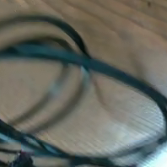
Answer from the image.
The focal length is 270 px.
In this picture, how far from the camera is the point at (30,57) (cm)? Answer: roughly 41.3 centimetres
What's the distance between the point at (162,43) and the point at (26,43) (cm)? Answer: roughly 21.8 centimetres
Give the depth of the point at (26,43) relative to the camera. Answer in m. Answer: roughly 0.418 metres
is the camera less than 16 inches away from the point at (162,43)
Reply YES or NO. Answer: YES
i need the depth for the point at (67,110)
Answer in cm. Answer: roughly 37.1 centimetres
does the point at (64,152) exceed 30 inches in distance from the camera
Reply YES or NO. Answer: NO
